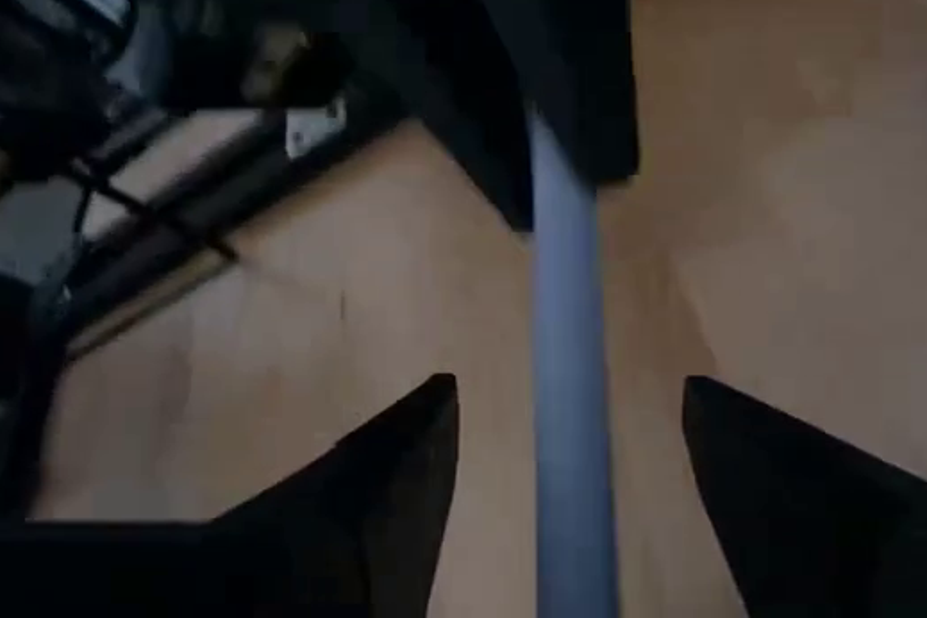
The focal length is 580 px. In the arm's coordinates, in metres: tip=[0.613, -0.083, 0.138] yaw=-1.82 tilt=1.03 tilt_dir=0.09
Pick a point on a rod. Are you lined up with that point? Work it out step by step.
Rod: at (563, 333)
Where the gripper would land if it went straight down: (712, 527)
Offset right in the image ≈ 0.010 m (measured in the arm's xy plane; from this camera angle, the point appears left of the landing spot)
Offset up in the image ≈ 0.001 m
Image right, in the arm's axes = (cos(yaw), sin(yaw)) = (cos(-1.82), sin(-1.82)) = (-0.247, -0.969)
Image up, in the arm's axes = (-sin(yaw), cos(yaw)) = (0.969, -0.247)
Move = offset right × image right + offset up × image up = 0.010 × (-0.247, -0.969) + 0.001 × (0.969, -0.247) = (-0.002, -0.010) m
Goal = tip + move = (0.613, -0.083) + (-0.002, -0.010) = (0.611, -0.093) m
Length of the move = √((-0.002)² + (-0.010)²) = 0.010 m
Lined up (within 0.02 m)? 0.010 < 0.02, so yes
